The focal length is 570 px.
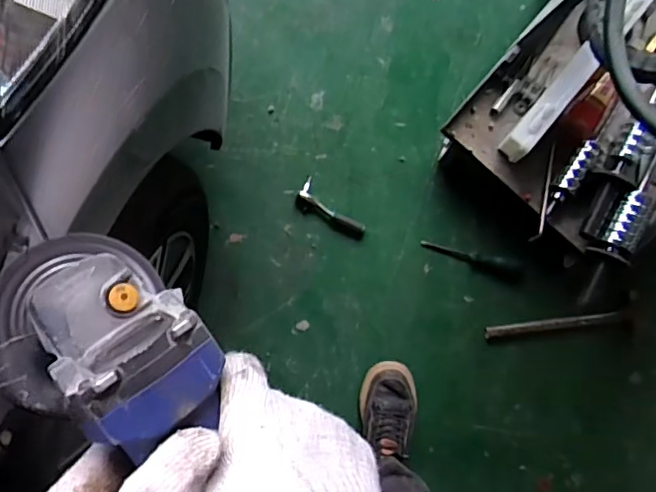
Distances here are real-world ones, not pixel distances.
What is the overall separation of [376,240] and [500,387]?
0.386 meters

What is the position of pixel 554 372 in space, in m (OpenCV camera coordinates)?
(0.452, 0.252, 1.137)

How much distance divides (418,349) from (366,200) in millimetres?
316

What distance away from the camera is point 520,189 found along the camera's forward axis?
1.017 metres

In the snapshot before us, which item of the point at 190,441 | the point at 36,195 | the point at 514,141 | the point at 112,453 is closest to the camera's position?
the point at 190,441

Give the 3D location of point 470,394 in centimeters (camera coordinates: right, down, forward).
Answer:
(28.7, 29.9, 114.2)

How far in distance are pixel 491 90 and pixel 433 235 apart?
0.286 meters

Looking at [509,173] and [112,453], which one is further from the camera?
[509,173]

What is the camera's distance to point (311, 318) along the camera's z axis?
111.2 cm

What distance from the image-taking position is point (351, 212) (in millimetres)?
1106

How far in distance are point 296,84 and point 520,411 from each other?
78.4 cm

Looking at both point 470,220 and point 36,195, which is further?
point 470,220

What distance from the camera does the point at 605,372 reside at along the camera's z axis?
3.761ft

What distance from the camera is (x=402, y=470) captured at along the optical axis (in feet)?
3.158

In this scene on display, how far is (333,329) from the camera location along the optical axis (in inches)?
43.91

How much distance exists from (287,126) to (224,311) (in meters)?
0.379

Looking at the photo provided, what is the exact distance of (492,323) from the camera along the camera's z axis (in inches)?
44.34

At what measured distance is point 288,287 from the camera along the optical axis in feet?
3.629

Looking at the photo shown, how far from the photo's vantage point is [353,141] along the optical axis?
1.085 meters

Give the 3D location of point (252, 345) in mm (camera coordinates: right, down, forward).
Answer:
(-149, 196, 1119)

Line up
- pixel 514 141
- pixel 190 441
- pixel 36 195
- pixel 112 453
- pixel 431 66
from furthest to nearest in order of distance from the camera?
1. pixel 431 66
2. pixel 514 141
3. pixel 36 195
4. pixel 112 453
5. pixel 190 441

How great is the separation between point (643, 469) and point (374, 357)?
60.2cm

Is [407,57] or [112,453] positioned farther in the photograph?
[407,57]
